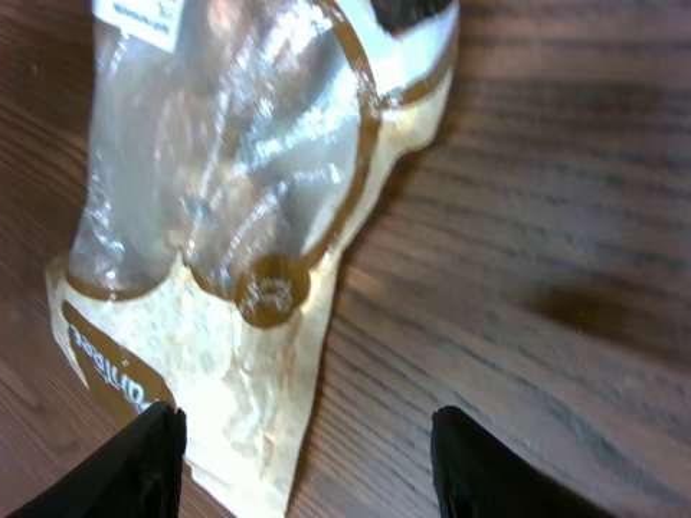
the surface at (x=25, y=137) range from camera	23 centimetres
the surface at (x=2, y=217) z-depth	26 centimetres
larger camera distance the surface at (x=226, y=46) or the surface at (x=29, y=202)	the surface at (x=29, y=202)
the surface at (x=504, y=220) camera range	12 centimetres
estimated depth of the surface at (x=385, y=302)	14 centimetres
point-to-point distance the surface at (x=25, y=137)–the surface at (x=608, y=379)	27 centimetres
distance from camera to the surface at (x=608, y=379)	12 centimetres
3D distance between the surface at (x=2, y=217) and the surface at (x=29, y=202)	4 centimetres
